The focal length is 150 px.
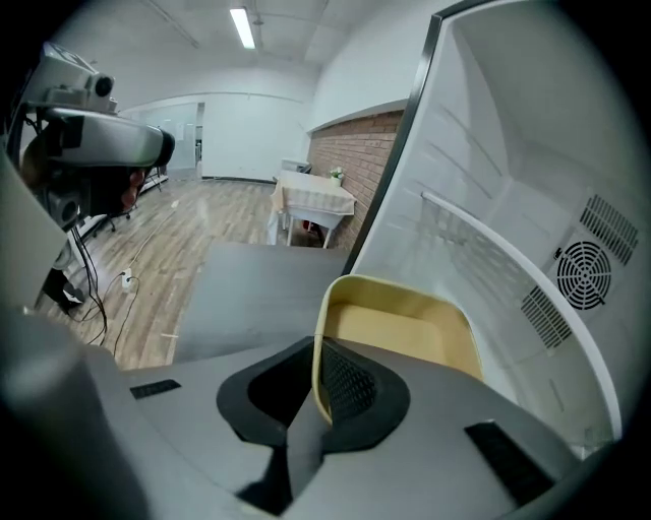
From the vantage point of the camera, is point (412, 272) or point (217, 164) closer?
point (412, 272)

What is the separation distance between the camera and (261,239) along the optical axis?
68.51 inches

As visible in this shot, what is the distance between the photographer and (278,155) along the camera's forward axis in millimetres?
3085

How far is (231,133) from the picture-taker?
2527 millimetres

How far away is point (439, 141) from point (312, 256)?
1.280 ft

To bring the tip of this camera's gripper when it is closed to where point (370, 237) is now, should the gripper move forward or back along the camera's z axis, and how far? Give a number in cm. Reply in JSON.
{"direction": "forward", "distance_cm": 6.5}

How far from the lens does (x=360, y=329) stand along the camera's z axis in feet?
0.455

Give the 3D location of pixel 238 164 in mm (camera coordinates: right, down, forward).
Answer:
(-2001, -2298, 2990)

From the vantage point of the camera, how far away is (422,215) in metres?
0.156

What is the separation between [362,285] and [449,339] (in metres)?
0.131

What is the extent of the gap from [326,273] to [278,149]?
12.538ft

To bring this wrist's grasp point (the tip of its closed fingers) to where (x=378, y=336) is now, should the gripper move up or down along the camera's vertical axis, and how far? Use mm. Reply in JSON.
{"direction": "down", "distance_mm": 21}

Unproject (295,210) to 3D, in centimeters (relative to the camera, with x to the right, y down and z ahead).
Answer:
(-21.5, -38.7, 112.7)

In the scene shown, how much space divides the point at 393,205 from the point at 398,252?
6.8 centimetres

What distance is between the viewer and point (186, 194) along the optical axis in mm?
2232

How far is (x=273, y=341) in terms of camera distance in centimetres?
24.1

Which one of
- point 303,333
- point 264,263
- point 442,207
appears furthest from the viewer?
point 264,263

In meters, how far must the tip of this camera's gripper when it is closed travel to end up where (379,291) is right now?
0.072

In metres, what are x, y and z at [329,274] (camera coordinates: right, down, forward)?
(0.014, 0.036, 0.409)

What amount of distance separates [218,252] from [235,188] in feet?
11.098

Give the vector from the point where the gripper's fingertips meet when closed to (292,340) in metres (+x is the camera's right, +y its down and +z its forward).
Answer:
(-0.048, 0.087, 0.144)

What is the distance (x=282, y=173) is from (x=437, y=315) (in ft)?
5.527

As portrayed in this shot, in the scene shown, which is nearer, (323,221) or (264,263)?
(264,263)

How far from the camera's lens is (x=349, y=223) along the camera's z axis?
1.304m

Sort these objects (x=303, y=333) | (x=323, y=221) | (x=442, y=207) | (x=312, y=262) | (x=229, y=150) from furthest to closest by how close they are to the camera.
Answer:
(x=229, y=150) → (x=323, y=221) → (x=312, y=262) → (x=303, y=333) → (x=442, y=207)

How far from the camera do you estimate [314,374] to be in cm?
9.1

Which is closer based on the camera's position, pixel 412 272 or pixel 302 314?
pixel 412 272
